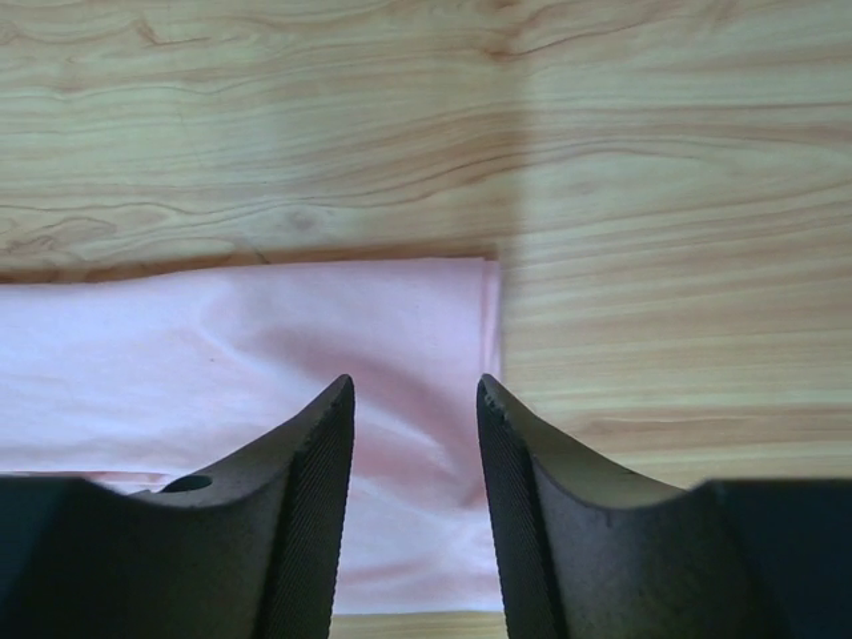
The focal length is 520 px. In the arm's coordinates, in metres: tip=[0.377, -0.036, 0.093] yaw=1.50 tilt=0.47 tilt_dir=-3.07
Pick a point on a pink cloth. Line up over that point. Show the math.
Pink cloth: pixel (137, 380)
Spot straight below the gripper: (429, 299)
Gap right in the picture ≈ -0.139 m
Gap up in the picture ≈ -0.046 m
Picture right, in the arm's axes = (cos(yaw), sin(yaw)) = (cos(1.50), sin(1.50)) = (0.071, 0.997)
Picture up, in the arm's axes = (-sin(yaw), cos(yaw)) = (-0.997, 0.071)
Move = gap right × picture right + gap up × picture up = -0.139 × (0.071, 0.997) + (-0.046) × (-0.997, 0.071) = (0.036, -0.142) m
Goal = tip + move = (0.377, -0.036) + (0.036, -0.142) = (0.413, -0.178) m
Length of the move = √(0.036² + (-0.142)²) = 0.146 m
Already lined up (within 0.02 m)? 0.146 ≥ 0.02, so no
